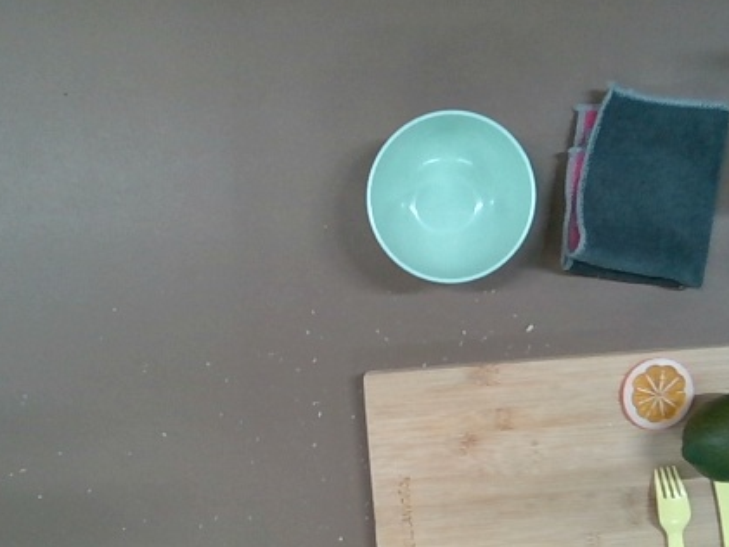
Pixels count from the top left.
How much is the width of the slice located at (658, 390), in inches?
2.2 inches
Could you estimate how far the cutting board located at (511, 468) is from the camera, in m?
0.546 metres
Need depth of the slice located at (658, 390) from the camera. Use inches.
20.9 inches
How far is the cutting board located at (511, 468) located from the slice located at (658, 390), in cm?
13.2 centimetres
